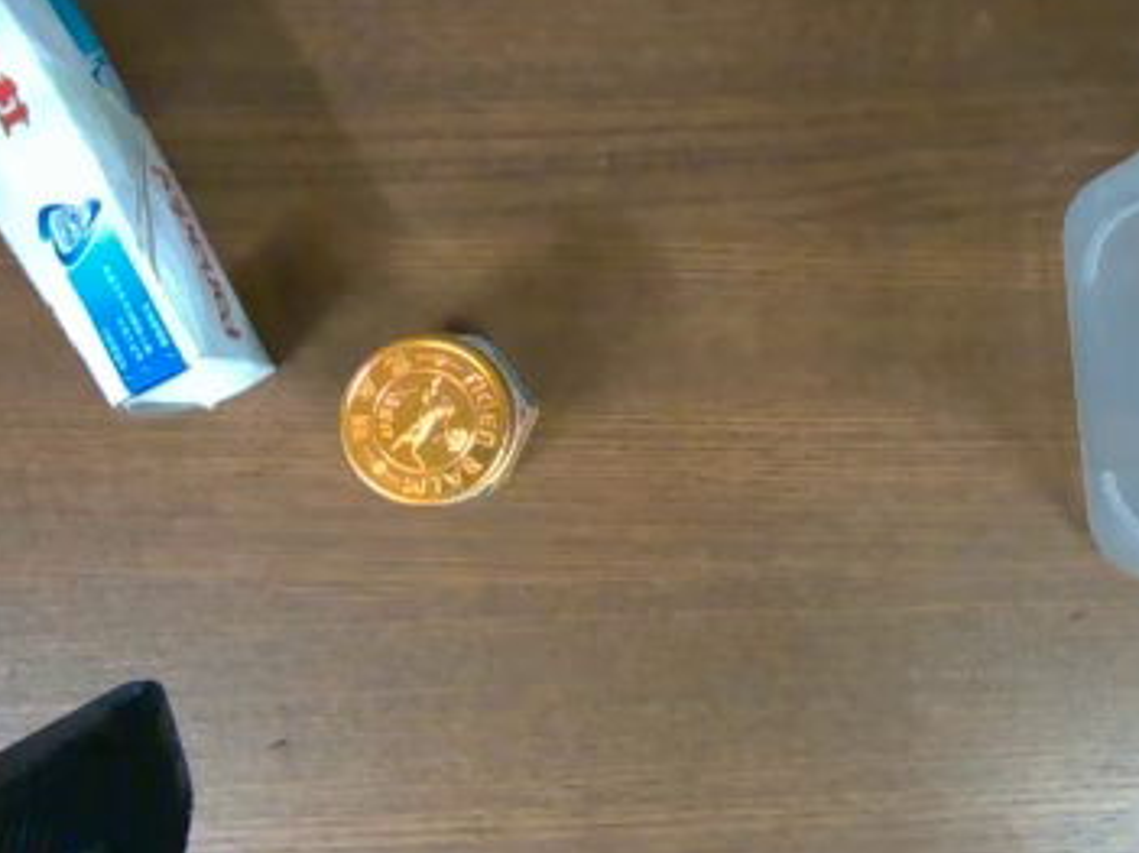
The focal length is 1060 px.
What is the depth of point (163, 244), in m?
0.250
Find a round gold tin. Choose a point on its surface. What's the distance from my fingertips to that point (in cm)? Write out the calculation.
Where the fingertips would meet: pixel (695, 736), depth: about 9.5 cm
Round gold tin: pixel (436, 413), depth: about 23.7 cm
Ahead = object depth - fingertip depth = 23.7 - 9.5 = 14.2 cm
Right of the fingertips: about -6.0 cm
Down from the fingertips: about -2.3 cm
Straight-line distance = sqrt(ahead^2 + right^2 + down^2) = sqrt(14.2^2 + (-6.0)^2 + (-2.3)^2) = 15.6 cm
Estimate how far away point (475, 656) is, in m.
0.288
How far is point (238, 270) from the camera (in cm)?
28.9
